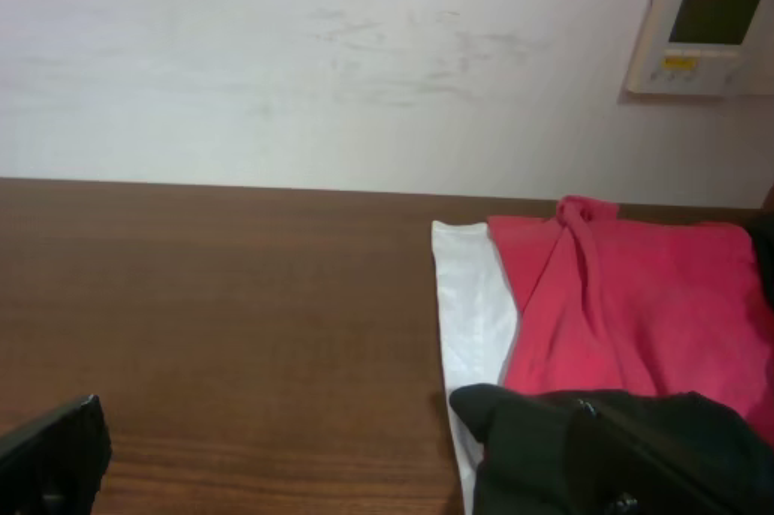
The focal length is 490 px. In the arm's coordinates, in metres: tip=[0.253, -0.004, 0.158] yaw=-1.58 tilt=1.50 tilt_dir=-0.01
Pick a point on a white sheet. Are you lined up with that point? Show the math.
White sheet: at (475, 298)
Spot straight below the gripper: below the picture
Gap right in the picture ≈ 0.124 m
Gap up in the picture ≈ 0.280 m
Picture right, in the arm's axes = (cos(yaw), sin(yaw)) = (cos(-1.58), sin(-1.58)) = (-0.009, -1.000)
Picture up, in the arm's axes = (-sin(yaw), cos(yaw)) = (1.000, -0.009)
Move = gap right × picture right + gap up × picture up = 0.124 × (-0.009, -1.000) + 0.280 × (1.000, -0.009) = (0.279, -0.127) m
Goal = tip + move = (0.253, -0.004) + (0.279, -0.127) = (0.532, -0.131) m
Distance to move = √(0.279² + (-0.127)²) = 0.307 m
Lined up (within 0.02 m)? 0.307 ≥ 0.02, so no
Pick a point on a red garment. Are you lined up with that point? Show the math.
Red garment: at (648, 322)
Spot straight below the gripper: below the picture
Gap right in the picture ≈ 0.247 m
Gap up in the picture ≈ 0.235 m
Picture right, in the arm's axes = (cos(yaw), sin(yaw)) = (cos(-1.58), sin(-1.58)) = (-0.009, -1.000)
Picture up, in the arm's axes = (-sin(yaw), cos(yaw)) = (1.000, -0.009)
Move = gap right × picture right + gap up × picture up = 0.247 × (-0.009, -1.000) + 0.235 × (1.000, -0.009) = (0.233, -0.249) m
Goal = tip + move = (0.253, -0.004) + (0.233, -0.249) = (0.486, -0.253) m
Distance to move = √(0.233² + (-0.249)²) = 0.341 m
Lined up (within 0.02 m)? 0.341 ≥ 0.02, so no
